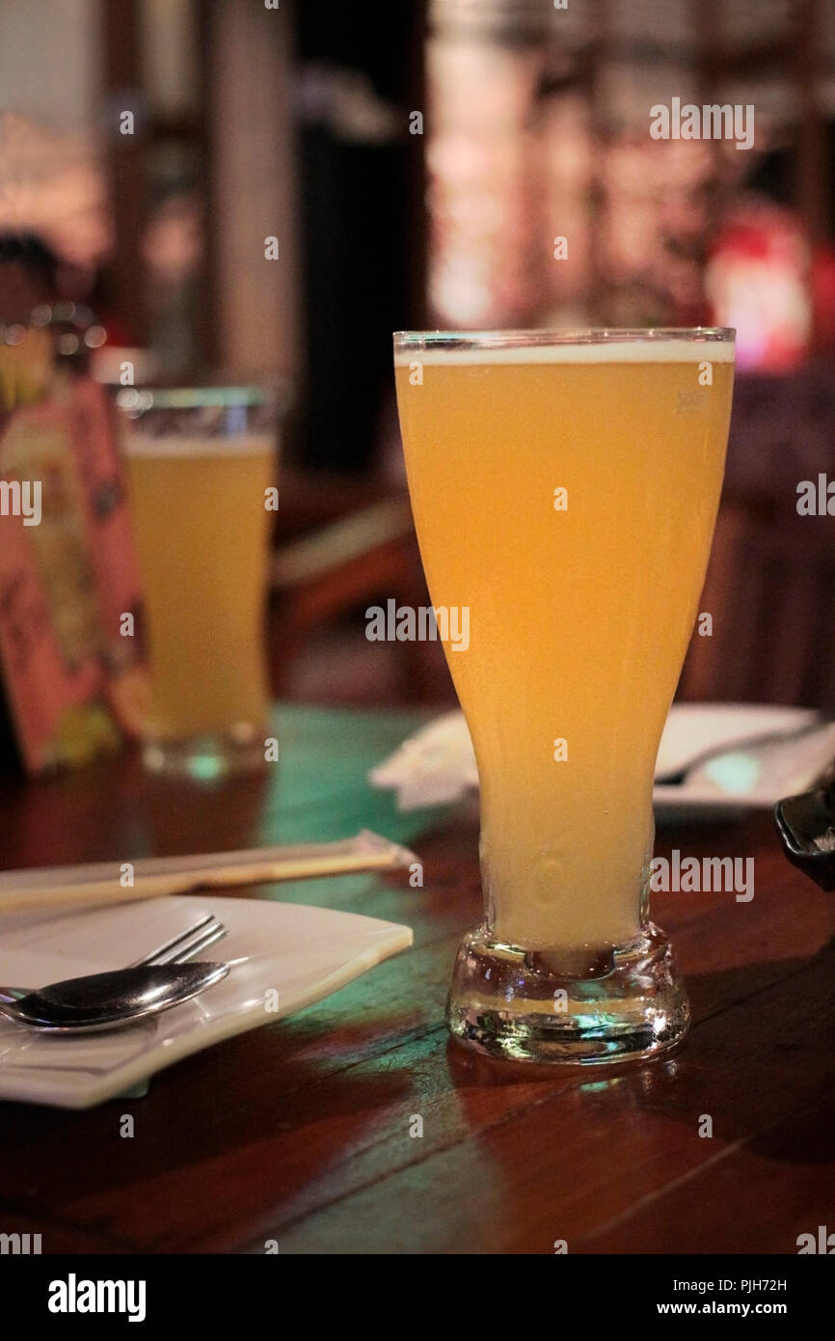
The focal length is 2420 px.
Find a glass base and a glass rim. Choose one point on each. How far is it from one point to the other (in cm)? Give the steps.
Glass base: at (567, 1000), depth: about 60.1 cm
Glass rim: at (562, 337), depth: about 58.9 cm
Gap across the image: about 16.3 cm
Depth gap = 60.1 - 58.9 = 1.2 cm
Straight-line distance = sqrt(gap across the image^2 + depth gap^2) = sqrt(16.3^2 + 1.2^2) = 16.3 cm
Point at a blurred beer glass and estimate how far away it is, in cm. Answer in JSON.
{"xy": [203, 570], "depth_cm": 103.5}
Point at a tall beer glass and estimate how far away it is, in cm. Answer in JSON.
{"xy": [566, 650], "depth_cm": 61.5}
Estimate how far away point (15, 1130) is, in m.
0.554
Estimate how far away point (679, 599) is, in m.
0.623
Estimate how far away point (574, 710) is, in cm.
62.0
